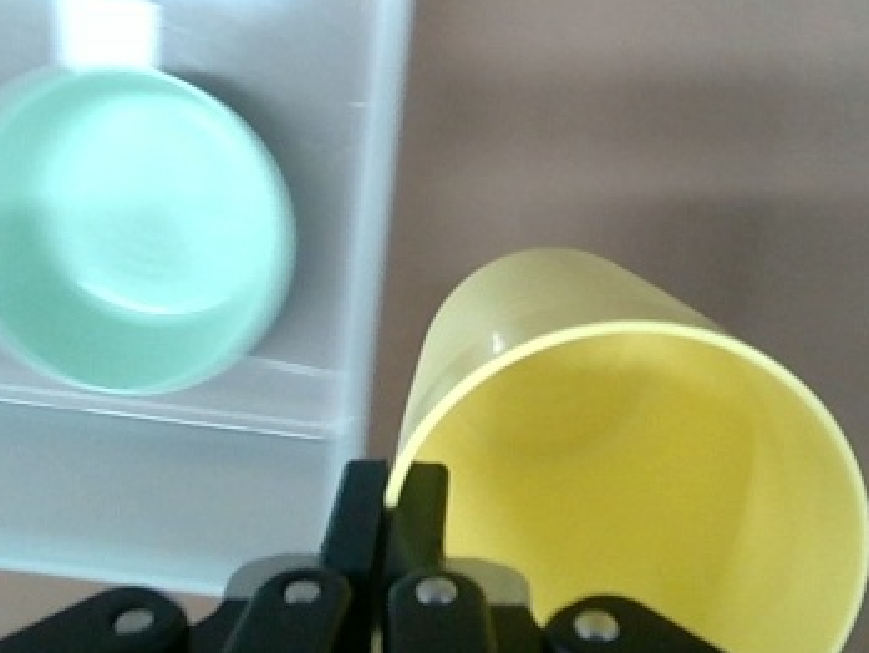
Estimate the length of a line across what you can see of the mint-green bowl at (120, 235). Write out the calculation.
Real size ≈ 12.4 cm
Edges: (115, 68), (115, 392)
Size in pixels = 392 - 68 = 324 px
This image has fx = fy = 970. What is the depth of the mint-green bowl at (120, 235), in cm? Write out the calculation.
Depth = focal length · real size / size in pixels = 970 · 12.4 / 324 = 37.1 cm
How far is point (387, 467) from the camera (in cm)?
15.8
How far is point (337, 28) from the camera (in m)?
0.37
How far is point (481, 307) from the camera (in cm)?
19.1
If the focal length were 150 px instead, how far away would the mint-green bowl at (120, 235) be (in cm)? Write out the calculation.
Depth = focal length · real size / size in pixels = 150 · 12.4 / 324 = 5.7 cm
